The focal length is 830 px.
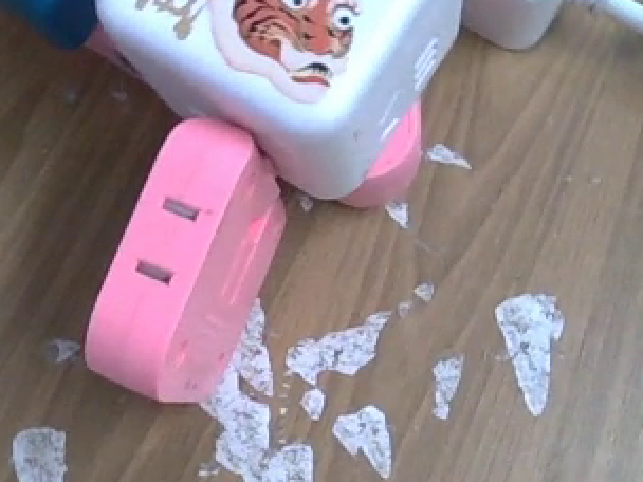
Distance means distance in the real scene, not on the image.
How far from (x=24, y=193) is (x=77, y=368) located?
0.055 metres

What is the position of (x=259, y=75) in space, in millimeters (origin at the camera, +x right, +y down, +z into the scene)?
(-11, -30, 151)

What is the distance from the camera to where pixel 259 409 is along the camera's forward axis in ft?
0.681

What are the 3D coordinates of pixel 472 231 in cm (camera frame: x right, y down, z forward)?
(4.2, -0.2, 24.0)

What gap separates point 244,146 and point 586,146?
13.9 cm

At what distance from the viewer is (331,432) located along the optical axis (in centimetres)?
20.7

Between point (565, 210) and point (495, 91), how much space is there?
0.044m

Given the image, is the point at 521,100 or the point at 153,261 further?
the point at 521,100

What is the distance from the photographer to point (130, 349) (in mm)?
150

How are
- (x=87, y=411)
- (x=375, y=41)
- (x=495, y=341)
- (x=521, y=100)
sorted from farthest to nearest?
1. (x=521, y=100)
2. (x=495, y=341)
3. (x=87, y=411)
4. (x=375, y=41)

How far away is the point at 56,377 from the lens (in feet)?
0.667

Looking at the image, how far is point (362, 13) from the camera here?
0.497ft

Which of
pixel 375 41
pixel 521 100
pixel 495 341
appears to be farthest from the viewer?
pixel 521 100

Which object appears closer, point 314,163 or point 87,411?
point 314,163

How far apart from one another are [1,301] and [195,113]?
0.081m

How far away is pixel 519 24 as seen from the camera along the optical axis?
0.258 meters

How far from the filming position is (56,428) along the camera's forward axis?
19.7 cm

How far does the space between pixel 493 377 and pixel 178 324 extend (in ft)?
0.334

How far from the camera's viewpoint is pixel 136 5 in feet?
0.512

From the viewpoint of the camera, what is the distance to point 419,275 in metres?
0.231

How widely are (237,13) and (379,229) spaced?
0.096 meters

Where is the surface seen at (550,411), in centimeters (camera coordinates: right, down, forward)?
(5.9, 4.4, 21.9)

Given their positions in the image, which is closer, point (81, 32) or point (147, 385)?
point (147, 385)
